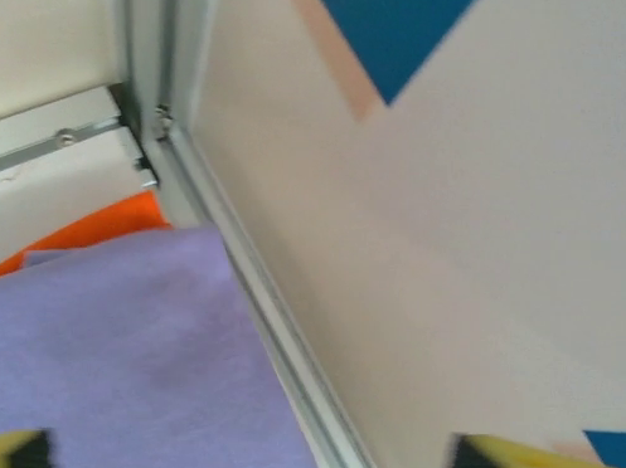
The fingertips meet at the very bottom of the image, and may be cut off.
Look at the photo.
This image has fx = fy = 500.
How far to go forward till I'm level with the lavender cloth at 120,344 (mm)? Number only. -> 98
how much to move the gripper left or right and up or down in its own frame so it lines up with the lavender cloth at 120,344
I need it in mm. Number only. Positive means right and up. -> [-53, -41]
